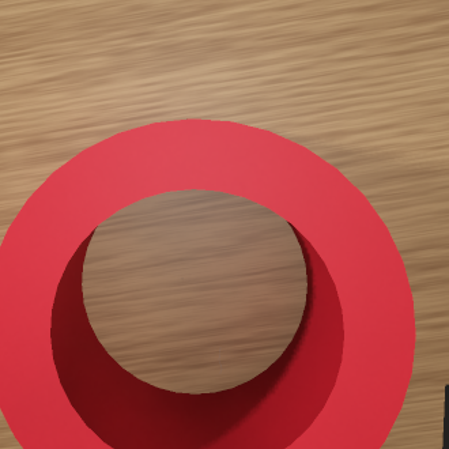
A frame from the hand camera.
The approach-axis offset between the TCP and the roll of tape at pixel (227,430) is 7.7 cm.
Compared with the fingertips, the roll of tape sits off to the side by 1.9 cm to the right.
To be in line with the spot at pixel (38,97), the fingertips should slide 4.2 cm to the left.
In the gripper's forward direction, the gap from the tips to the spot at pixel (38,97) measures 10.7 cm.
